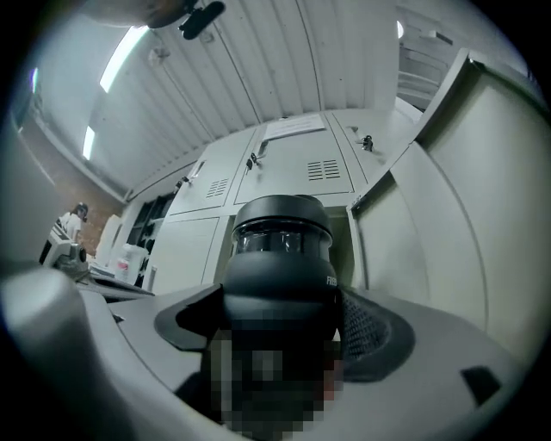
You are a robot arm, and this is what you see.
How far is the spot at [304, 285] from where the picture was taken?
A. 5.4 cm B. 7.8 cm
Answer: B. 7.8 cm
From where this photo was taken, how far away is the bottle near [280, 251]?
A. 1.0 cm B. 8.6 cm C. 2.0 cm D. 4.2 cm
Answer: B. 8.6 cm
Tell me how far into the scene the spot at [378, 211] sits, measured from the camera.
A. 124.4 cm B. 15.3 cm C. 61.9 cm D. 30.8 cm
Answer: B. 15.3 cm
In this image, is the spot at [227, 165] over 20 cm away from the camera?
A. No B. Yes
Answer: B. Yes
Camera distance of the spot at [394, 239]?
A. 11.9 cm B. 7.0 cm
Answer: A. 11.9 cm
distance from camera to the spot at [288, 300]?
A. 20.1 cm B. 7.3 cm C. 12.1 cm D. 4.4 cm
Answer: B. 7.3 cm
Give the 3D distance separating the spot at [374, 246] and the bottle near [280, 251].
A. 63.2 cm B. 14.8 cm C. 30.6 cm
Answer: B. 14.8 cm
the depth at the spot at [374, 246]?
A. 15.4 cm B. 25.0 cm
Answer: A. 15.4 cm
